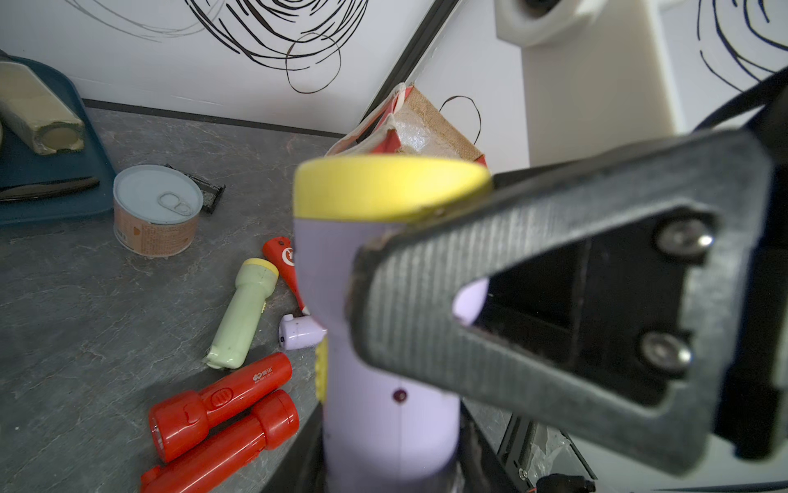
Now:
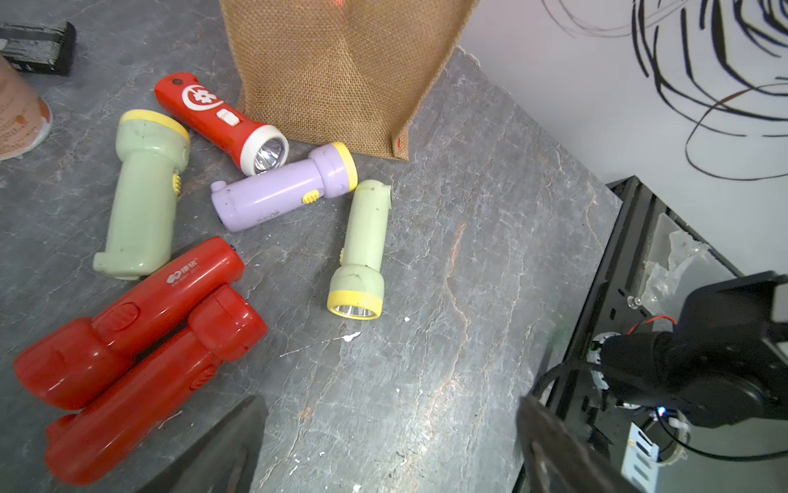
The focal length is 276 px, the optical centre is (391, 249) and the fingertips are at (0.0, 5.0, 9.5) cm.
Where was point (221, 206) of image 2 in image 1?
[290, 332]
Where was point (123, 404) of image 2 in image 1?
[203, 463]
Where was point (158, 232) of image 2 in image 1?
[246, 339]
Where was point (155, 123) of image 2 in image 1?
[270, 270]
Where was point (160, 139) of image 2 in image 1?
[269, 280]
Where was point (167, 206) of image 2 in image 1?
[254, 322]
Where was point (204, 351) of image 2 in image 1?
[261, 434]
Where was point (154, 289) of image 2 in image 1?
[242, 381]
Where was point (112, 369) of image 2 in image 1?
[202, 434]
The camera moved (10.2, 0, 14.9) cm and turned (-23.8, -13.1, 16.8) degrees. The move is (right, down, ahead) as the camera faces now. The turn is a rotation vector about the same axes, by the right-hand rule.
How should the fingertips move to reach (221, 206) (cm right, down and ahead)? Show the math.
Match in image 1: (290, 332)
Lens distortion: small
With the camera's turn undone = (290, 332) rotated by (23.8, 13.1, -16.8) degrees = (369, 229)
Shift in x = 369 - 221 = 148 px
Pixels from centre = 369 - 391 = -22 px
Depth = (focal length · move right - pixels from centre · move ahead) / shift = (276 · 10.2 - (-22) · 14.9) / 148 = (2815.2 - (-327.8)) / 148 = 3143 / 148 = 21.2 cm
Right of the camera ≈ -13.0 cm
Down from the camera ≈ -3.1 cm
From the fingertips = (right, down, depth) - fingertips = (-13.0, -3.1, 21.2) - (0.0, 5.0, 9.5) = (-13.0, -8.1, 11.7) cm
Would the fingertips close on that exact spot? no
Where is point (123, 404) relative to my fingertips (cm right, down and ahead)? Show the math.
Match in image 1: (203, 463)
Lens distortion: small
With the camera's turn undone = (203, 463) rotated by (23.8, 13.1, -16.8) degrees = (345, 332)
Shift in x = 345 - 123 = 222 px
Pixels from centre = 345 - 391 = -46 px
Depth = (focal length · move right - pixels from centre · move ahead) / shift = (276 · 10.2 - (-46) · 14.9) / 222 = (2815.2 - (-685.4)) / 222 = 3500.6 / 222 = 15.8 cm
Right of the camera ≈ -15.4 cm
Down from the camera ≈ 8.3 cm
From the fingertips = (right, down, depth) - fingertips = (-15.4, 8.3, 15.8) - (0.0, 5.0, 9.5) = (-15.4, 3.3, 6.3) cm
Would the fingertips close on that exact spot? no
